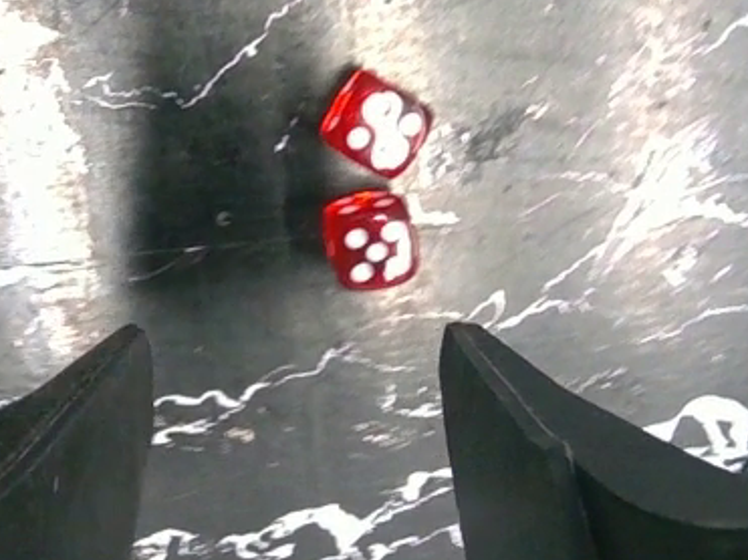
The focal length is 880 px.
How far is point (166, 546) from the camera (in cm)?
21.6
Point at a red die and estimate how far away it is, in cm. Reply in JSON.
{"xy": [374, 125], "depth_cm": 17.8}
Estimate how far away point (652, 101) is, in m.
0.199
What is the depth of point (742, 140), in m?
0.203
